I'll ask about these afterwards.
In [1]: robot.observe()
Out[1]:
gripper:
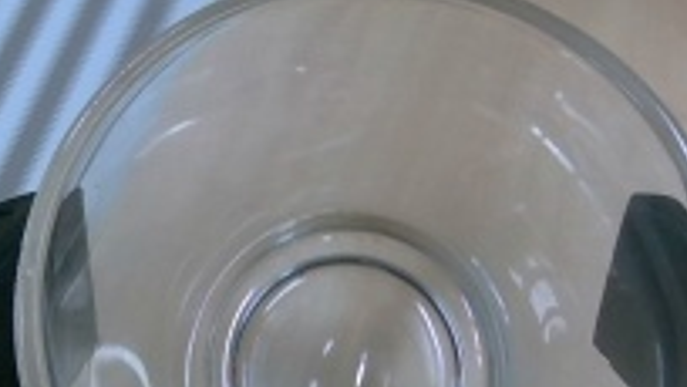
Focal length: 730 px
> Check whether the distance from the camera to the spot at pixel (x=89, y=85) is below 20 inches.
yes
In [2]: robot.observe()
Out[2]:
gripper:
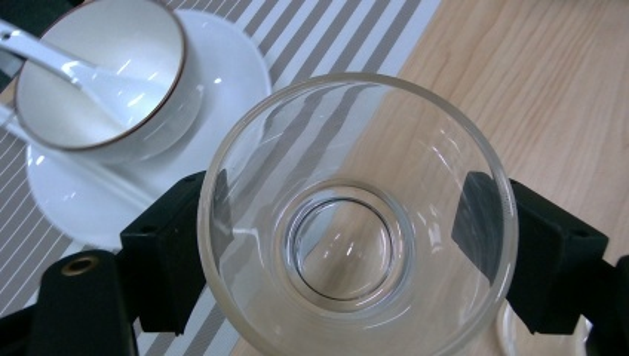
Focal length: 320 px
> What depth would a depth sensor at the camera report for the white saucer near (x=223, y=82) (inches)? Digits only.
10.2
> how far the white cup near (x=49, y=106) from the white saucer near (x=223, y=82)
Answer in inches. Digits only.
4.6
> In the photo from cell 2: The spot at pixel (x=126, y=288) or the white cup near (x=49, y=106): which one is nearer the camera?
spot at pixel (x=126, y=288)
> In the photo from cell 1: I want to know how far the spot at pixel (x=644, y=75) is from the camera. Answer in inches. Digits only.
9.3
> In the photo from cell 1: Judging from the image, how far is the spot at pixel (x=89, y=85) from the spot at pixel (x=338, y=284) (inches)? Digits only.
5.7
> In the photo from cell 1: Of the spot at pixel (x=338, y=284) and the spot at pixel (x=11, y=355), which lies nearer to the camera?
spot at pixel (x=11, y=355)
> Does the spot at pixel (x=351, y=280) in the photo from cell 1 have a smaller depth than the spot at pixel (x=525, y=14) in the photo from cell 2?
yes
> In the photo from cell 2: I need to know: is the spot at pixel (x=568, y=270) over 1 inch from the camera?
yes
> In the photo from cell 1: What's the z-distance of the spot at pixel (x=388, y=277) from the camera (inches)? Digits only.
5.8
